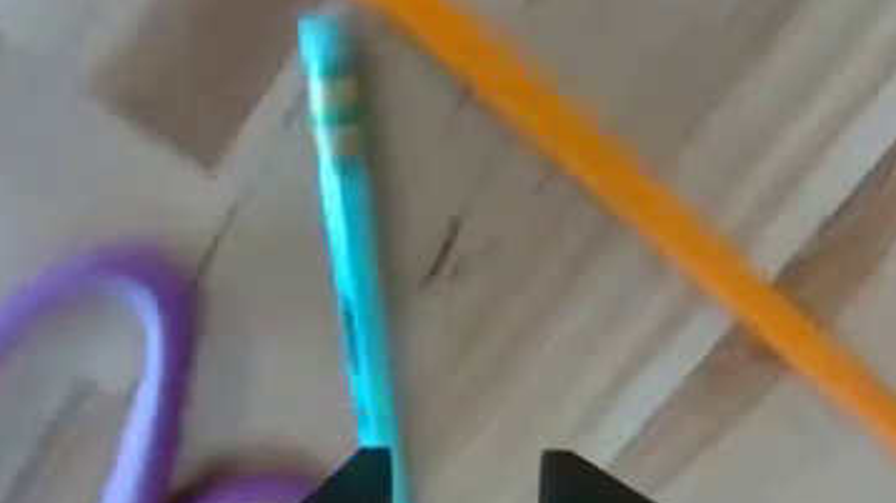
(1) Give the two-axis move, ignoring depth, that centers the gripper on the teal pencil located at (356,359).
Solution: Left: 1.8 centimetres / up: 0.9 centimetres
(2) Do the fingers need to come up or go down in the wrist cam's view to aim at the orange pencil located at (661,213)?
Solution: Up
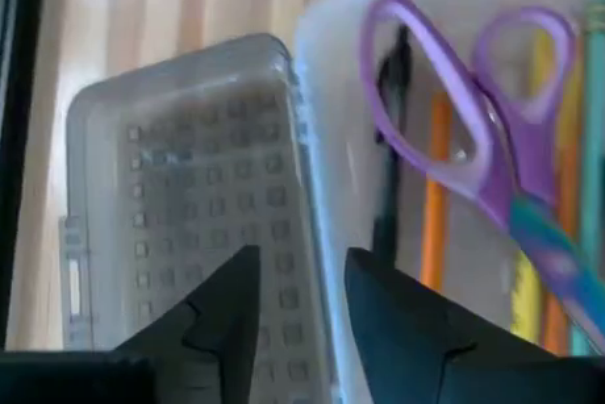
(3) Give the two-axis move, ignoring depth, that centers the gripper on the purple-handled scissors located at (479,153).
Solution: Right: 6.6 centimetres / up: 1.7 centimetres
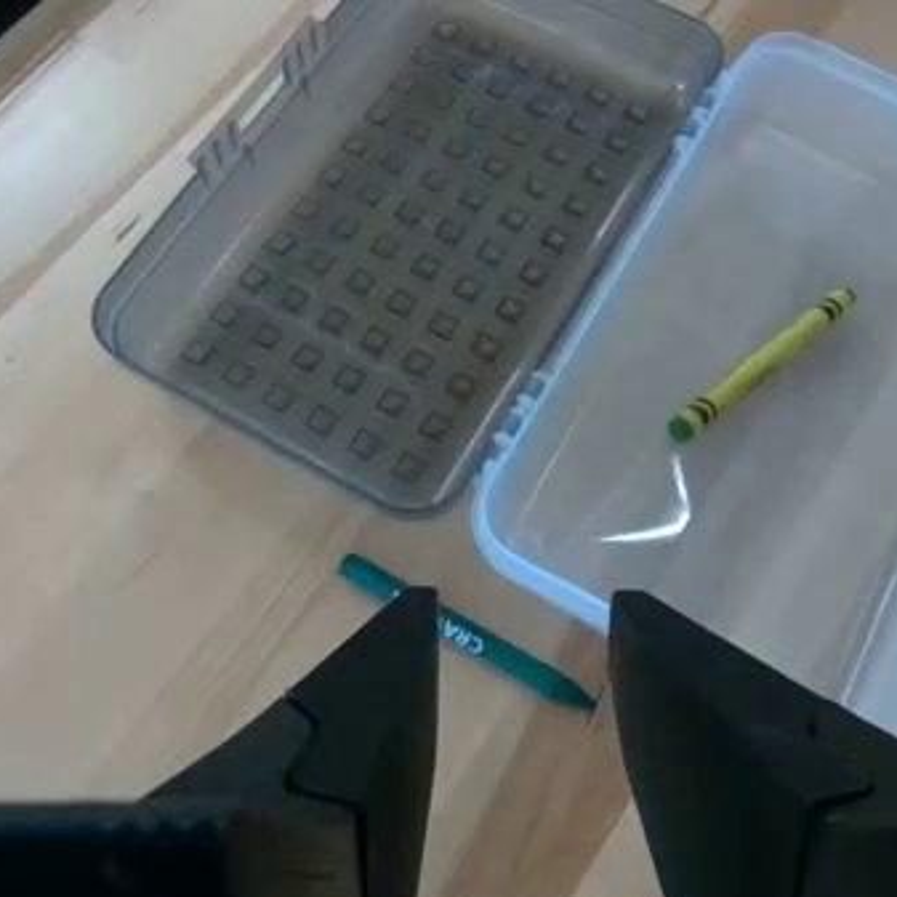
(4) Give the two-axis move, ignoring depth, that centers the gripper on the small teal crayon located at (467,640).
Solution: Left: 0.8 centimetres / down: 7.8 centimetres
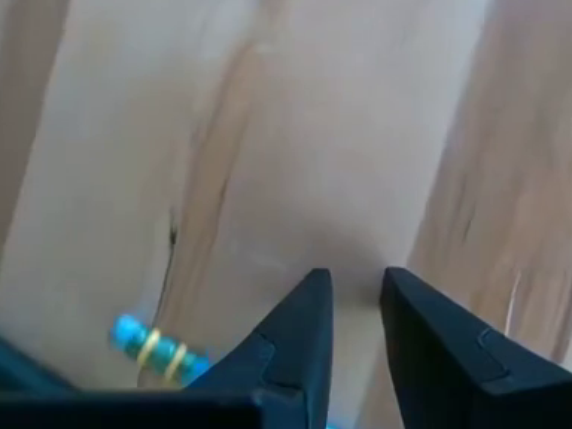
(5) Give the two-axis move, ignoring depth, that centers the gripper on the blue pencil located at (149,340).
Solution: Left: 4.8 centimetres / down: 1.3 centimetres
